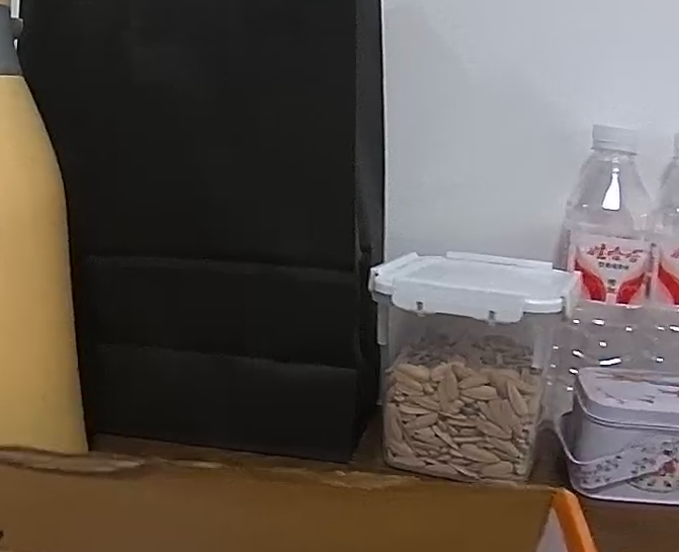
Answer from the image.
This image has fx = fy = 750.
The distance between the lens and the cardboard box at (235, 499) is 311 mm.
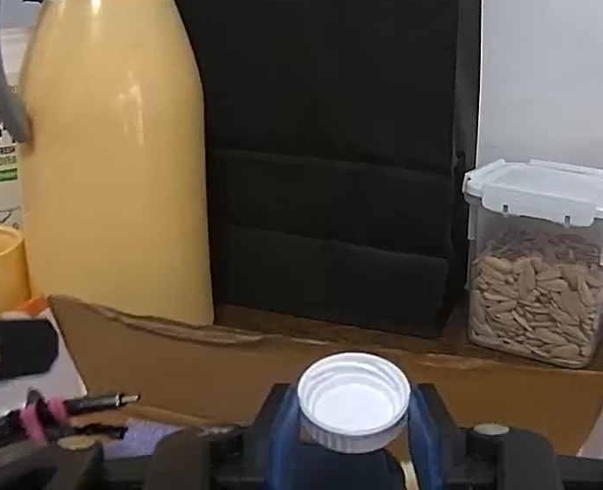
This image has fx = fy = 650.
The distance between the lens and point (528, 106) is 519 mm.
